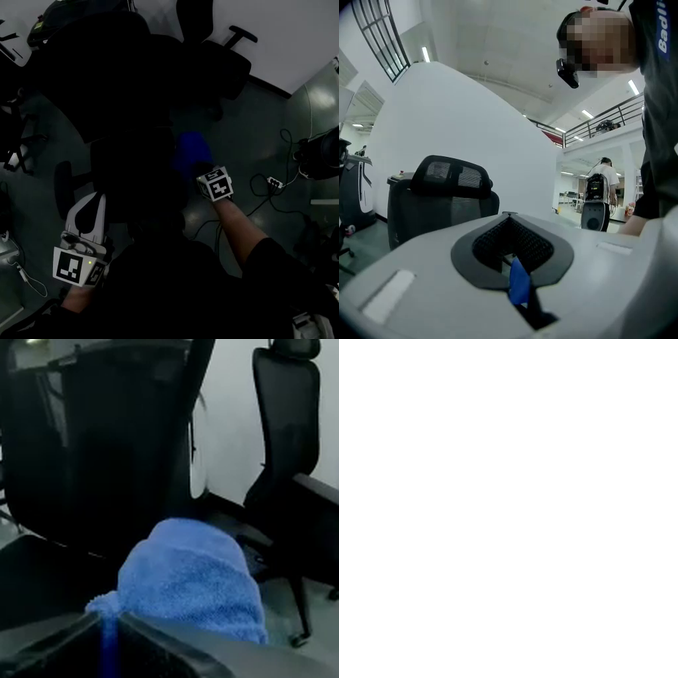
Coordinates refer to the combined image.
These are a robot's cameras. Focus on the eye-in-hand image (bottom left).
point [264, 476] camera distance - 91.0 centimetres
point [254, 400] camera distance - 116.0 centimetres
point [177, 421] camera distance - 34.0 centimetres
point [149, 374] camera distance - 31.5 centimetres
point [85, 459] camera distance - 40.0 centimetres
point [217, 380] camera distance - 121.7 centimetres
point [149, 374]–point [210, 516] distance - 134.5 centimetres
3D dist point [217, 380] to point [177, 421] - 109.8 centimetres
